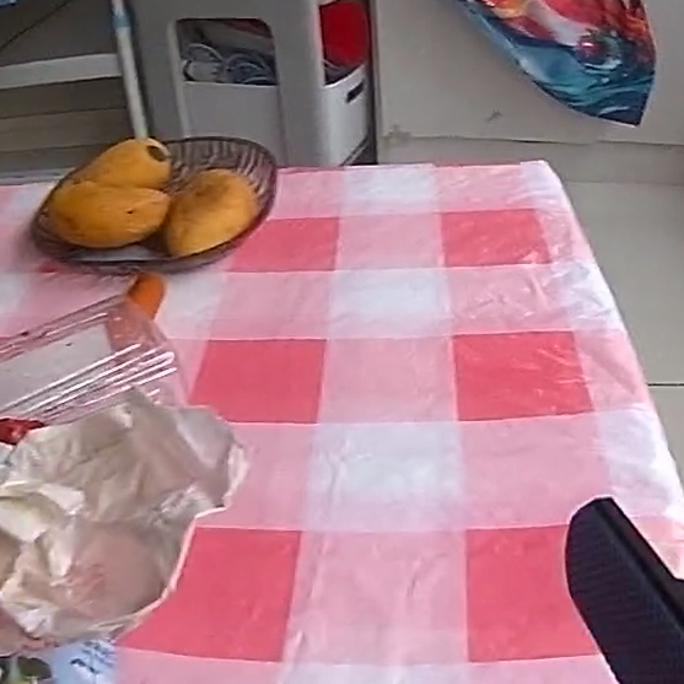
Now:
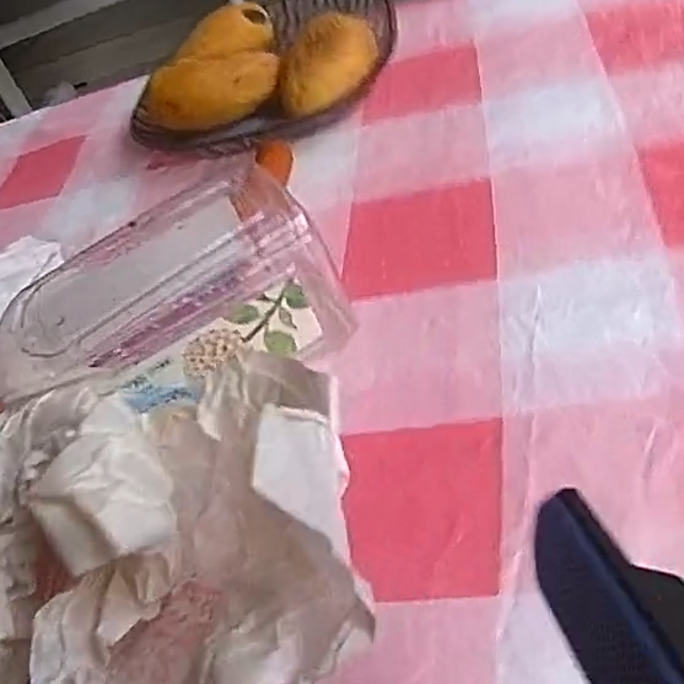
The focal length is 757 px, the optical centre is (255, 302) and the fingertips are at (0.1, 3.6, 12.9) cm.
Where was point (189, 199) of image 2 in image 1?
[76, 320]
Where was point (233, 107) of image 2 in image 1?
[123, 234]
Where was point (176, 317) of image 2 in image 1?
[58, 415]
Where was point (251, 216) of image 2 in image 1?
[125, 346]
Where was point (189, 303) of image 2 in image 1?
[70, 407]
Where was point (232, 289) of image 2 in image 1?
[104, 401]
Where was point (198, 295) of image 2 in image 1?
[76, 401]
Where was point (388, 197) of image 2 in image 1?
[239, 340]
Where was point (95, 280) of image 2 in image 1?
out of view
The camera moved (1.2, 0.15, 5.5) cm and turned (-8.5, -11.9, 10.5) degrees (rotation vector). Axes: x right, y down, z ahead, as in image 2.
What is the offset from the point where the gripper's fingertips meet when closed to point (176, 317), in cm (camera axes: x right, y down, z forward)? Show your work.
Same point in image 1: (58, 415)
Lens distortion: too large to triangulate
Depth ≈ 21.3 cm
Right of the camera = (x − centre x) × depth / focal length = (176 − 255) × 21.3 / 757 = -2.2 cm
Down from the camera = (y − centre y) × depth / focal length = (317 − 302) × 21.3 / 757 = 0.4 cm
From the fingertips = (right, down, depth) − fingertips = (-2.2, 0.4, 21.3) − (0.1, 3.6, 12.9) = (-2.3, -3.2, 8.4) cm
Between the fingers? no
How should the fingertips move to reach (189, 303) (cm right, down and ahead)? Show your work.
Same point in image 1: (70, 407)
Lens distortion: too large to triangulate
Depth ≈ 21.3 cm
Right of the camera = (x − centre x) × depth / focal length = (189 − 255) × 21.3 / 757 = -1.9 cm
Down from the camera = (y − centre y) × depth / focal length = (303 − 302) × 21.3 / 757 = 0.0 cm
From the fingertips = (right, down, depth) − fingertips = (-1.9, 0.0, 21.3) − (0.1, 3.6, 12.9) = (-2.0, -3.6, 8.4) cm
Between the fingers? no
